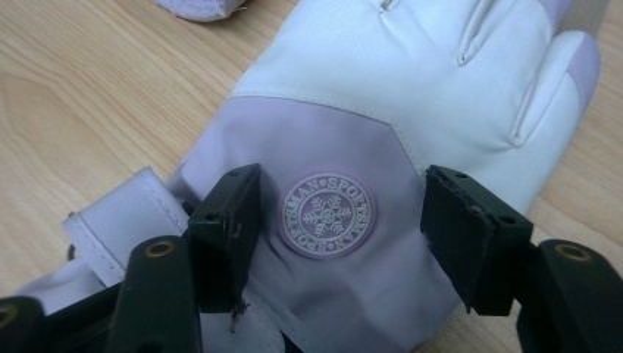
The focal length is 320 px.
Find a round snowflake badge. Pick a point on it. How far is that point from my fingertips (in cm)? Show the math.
Where the fingertips would meet: pixel (336, 194), depth ≈ 11.2 cm
Round snowflake badge: pixel (328, 209), depth ≈ 8.8 cm
Ahead = object depth - fingertip depth = 8.8 - 11.2 = -2.4 cm
Right of the fingertips ≈ -0.4 cm
Down from the fingertips ≈ 0.3 cm
Distance = √(ahead² + right² + down²) = √((-2.4)² + (-0.4)² + 0.3²) = 2.5 cm
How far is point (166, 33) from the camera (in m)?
0.16
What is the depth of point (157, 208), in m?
0.08
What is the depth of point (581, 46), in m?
0.10
